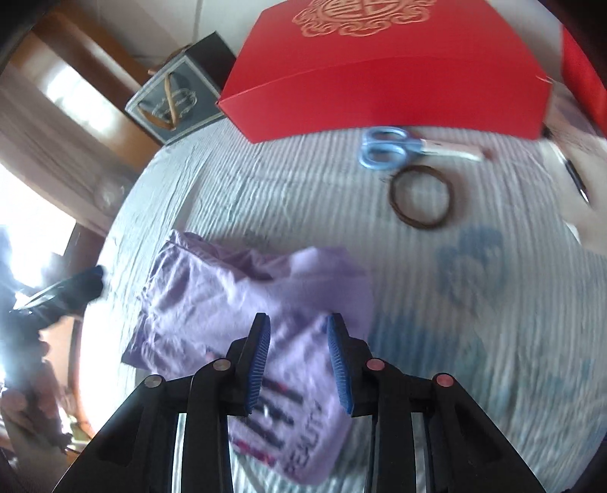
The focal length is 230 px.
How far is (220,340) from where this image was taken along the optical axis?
0.538ft

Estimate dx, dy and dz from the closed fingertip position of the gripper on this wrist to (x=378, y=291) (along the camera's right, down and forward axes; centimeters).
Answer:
(5.5, -1.2, 3.0)

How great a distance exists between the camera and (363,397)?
62 mm

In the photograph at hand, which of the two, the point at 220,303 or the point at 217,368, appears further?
the point at 220,303

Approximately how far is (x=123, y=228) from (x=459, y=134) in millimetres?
581

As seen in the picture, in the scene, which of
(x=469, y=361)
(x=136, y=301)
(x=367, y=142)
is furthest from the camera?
(x=136, y=301)

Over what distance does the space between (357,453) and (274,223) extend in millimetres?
208

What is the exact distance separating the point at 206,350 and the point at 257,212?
14.1cm

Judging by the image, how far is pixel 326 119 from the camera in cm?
21.9

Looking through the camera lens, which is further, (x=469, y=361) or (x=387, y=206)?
(x=387, y=206)

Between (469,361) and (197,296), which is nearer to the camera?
(469,361)

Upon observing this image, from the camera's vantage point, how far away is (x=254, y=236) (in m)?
0.224

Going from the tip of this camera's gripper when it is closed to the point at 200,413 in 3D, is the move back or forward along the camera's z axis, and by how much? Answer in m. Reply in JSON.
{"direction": "back", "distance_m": 0.078}

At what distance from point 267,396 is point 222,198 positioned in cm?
22.1

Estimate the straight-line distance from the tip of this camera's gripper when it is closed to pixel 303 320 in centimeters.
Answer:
0.2

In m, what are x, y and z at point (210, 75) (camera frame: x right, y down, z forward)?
(-0.158, -0.324, 0.302)

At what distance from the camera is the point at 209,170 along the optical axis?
1.011 feet

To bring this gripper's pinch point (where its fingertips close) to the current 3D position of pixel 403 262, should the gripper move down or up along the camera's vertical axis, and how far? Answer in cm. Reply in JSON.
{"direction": "up", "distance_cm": 3.3}

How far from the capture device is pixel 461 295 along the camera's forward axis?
0.132 metres

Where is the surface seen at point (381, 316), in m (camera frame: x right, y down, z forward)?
(0.058, 0.041, 0.152)

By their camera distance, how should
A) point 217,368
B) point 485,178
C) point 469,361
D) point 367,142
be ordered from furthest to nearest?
point 367,142, point 485,178, point 469,361, point 217,368

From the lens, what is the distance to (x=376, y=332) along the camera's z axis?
0.149 meters

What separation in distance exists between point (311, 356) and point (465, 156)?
208mm

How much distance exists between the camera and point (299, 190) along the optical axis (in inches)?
8.75

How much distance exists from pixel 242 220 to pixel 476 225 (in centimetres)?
21.8

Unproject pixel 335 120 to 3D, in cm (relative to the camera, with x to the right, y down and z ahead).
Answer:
(3.9, -14.5, 21.6)

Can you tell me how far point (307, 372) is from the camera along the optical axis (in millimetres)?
127
